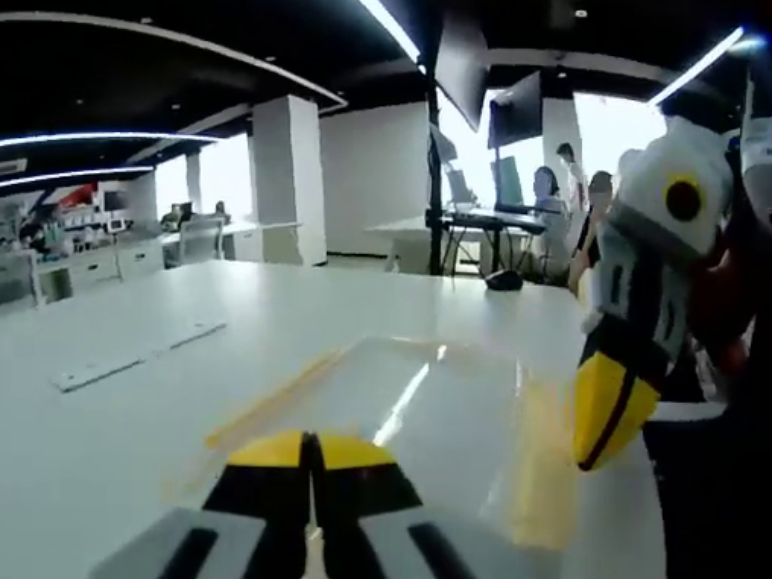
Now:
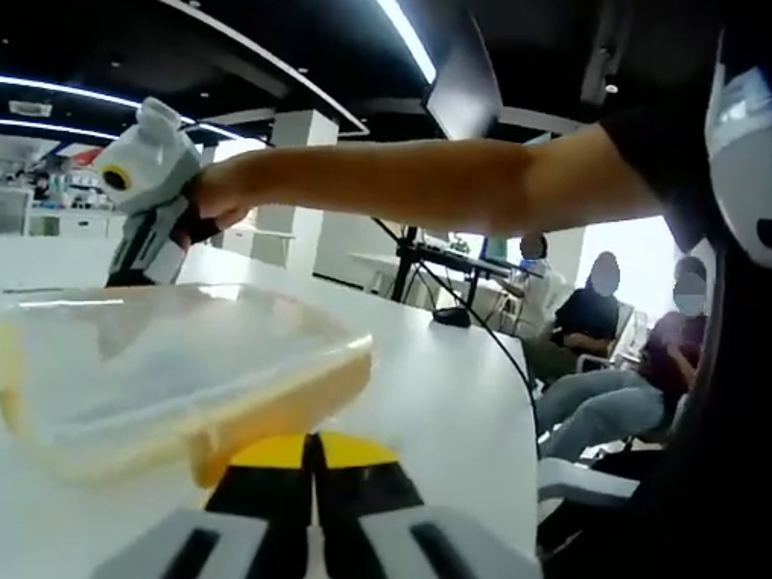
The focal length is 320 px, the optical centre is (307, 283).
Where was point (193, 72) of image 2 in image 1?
[159, 87]
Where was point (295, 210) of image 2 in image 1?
[295, 196]
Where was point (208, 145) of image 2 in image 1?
[191, 153]
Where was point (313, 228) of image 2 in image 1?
[317, 209]
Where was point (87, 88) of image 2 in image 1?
[56, 132]
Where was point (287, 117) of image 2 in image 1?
[264, 108]
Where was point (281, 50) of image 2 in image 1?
[245, 45]
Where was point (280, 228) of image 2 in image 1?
[285, 218]
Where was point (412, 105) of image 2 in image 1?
[386, 68]
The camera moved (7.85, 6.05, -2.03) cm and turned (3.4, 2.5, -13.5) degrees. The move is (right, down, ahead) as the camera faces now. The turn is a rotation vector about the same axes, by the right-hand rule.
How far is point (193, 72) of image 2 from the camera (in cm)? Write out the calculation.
Match in image 1: (159, 87)
Lens distortion: too large to triangulate
Estimated depth ≈ 363.5 cm
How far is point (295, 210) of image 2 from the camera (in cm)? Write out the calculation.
Match in image 1: (295, 196)
Lens distortion: small
Corrected for the turn = (295, 196) rotated by (-3.4, -2.5, 13.5) degrees = (300, 214)
Disparity in x = 300 − 295 = 5 px, too small to triangulate
Estimated depth ≈ 475.4 cm
